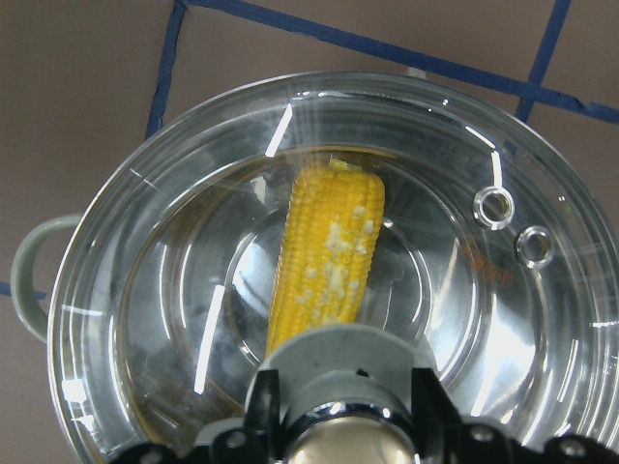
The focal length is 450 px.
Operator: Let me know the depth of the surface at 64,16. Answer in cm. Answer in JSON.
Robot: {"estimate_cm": 29.9}
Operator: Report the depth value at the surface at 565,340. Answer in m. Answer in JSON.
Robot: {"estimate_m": 0.209}
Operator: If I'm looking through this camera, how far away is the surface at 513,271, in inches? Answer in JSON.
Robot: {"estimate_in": 8.9}
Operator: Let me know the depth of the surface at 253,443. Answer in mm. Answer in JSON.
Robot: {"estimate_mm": 110}
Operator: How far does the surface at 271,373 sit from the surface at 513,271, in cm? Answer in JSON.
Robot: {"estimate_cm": 14.0}
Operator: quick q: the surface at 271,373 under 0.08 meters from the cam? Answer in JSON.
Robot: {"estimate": false}
